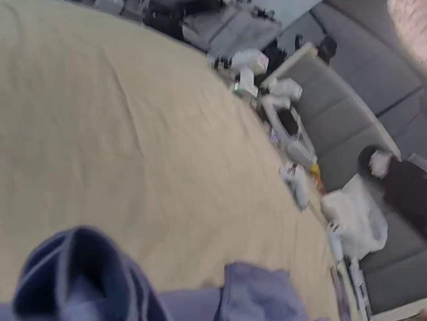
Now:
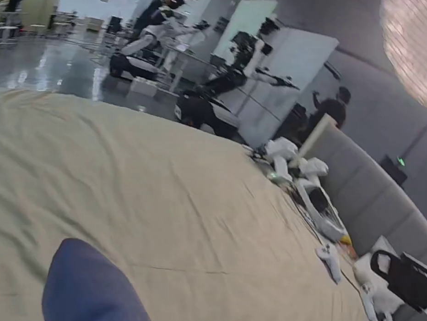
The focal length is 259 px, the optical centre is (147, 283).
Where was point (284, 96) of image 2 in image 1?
[264, 30]
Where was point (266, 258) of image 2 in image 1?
[213, 159]
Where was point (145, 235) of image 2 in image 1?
[34, 106]
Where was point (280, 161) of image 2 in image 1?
[246, 73]
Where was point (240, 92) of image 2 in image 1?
[217, 21]
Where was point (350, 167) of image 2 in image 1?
[329, 97]
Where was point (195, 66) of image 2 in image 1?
out of view
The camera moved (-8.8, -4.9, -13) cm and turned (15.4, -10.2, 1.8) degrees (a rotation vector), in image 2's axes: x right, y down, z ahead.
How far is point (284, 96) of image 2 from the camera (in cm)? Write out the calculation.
In image 1: (264, 30)
Lens distortion: too large to triangulate
Depth ~ 213.1 cm
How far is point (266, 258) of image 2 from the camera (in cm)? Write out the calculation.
In image 1: (213, 159)
Lens distortion: too large to triangulate
Depth ~ 55.2 cm
